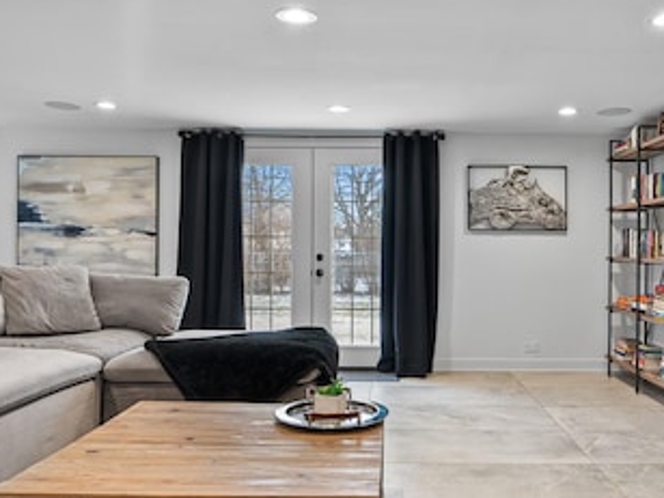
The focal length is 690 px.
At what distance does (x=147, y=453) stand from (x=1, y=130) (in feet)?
16.8

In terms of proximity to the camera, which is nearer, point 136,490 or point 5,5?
point 136,490

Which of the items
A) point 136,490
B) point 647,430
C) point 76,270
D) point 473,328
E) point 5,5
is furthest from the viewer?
point 473,328

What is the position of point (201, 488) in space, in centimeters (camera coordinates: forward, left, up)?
(188, 34, -63)

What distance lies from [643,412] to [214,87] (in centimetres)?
349

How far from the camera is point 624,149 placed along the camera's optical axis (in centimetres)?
521

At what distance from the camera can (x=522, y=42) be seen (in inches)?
134

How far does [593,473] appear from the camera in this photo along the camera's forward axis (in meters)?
3.12

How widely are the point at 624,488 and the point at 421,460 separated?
3.14 feet

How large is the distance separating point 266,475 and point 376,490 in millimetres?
337

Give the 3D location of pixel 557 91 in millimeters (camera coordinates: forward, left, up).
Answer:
(4414, -1479, 1029)

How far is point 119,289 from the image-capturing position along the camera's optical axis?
481 cm

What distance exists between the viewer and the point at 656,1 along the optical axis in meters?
2.78

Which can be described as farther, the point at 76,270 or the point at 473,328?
the point at 473,328

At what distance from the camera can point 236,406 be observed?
2942 millimetres

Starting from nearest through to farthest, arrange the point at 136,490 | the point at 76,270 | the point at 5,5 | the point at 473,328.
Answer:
1. the point at 136,490
2. the point at 5,5
3. the point at 76,270
4. the point at 473,328

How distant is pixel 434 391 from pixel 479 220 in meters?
1.67

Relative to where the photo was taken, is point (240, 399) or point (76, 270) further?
point (76, 270)

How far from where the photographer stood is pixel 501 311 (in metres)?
6.01

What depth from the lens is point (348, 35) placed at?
11.1 ft

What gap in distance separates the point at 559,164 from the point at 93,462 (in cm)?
493

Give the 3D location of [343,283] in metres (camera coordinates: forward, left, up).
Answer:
(6.17, -0.12, -0.31)

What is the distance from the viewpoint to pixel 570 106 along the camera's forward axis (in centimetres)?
486
